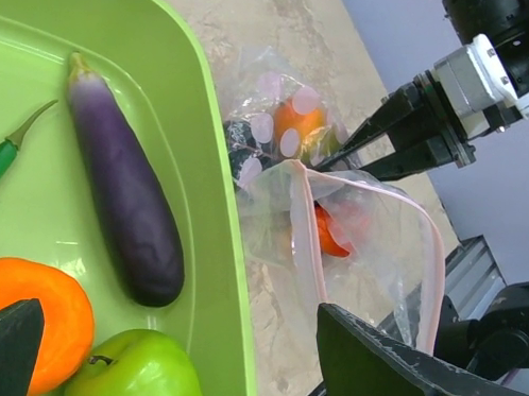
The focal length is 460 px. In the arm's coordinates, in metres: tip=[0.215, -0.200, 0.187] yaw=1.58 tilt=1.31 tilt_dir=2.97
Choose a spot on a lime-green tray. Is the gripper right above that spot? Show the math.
Lime-green tray: pixel (7, 24)
Spot straight below the gripper: (54, 357)
Gap right in the picture: about -0.057 m
Gap up in the picture: about 0.240 m
Picture right, in the arm's axes = (cos(yaw), sin(yaw)) = (cos(1.58), sin(1.58)) = (-0.009, 1.000)
Picture up, in the arm's axes = (-sin(yaw), cos(yaw)) = (-1.000, -0.009)
Move = gap right * picture right + gap up * picture up = -0.057 * (-0.009, 1.000) + 0.240 * (-1.000, -0.009) = (-0.239, -0.059) m
Target = tip + move = (0.215, -0.200) + (-0.239, -0.059) = (-0.024, -0.259) m
Length of the move = sqrt((-0.239)^2 + (-0.059)^2) = 0.246 m
Lined up (within 0.02 m)? 0.246 >= 0.02, so no
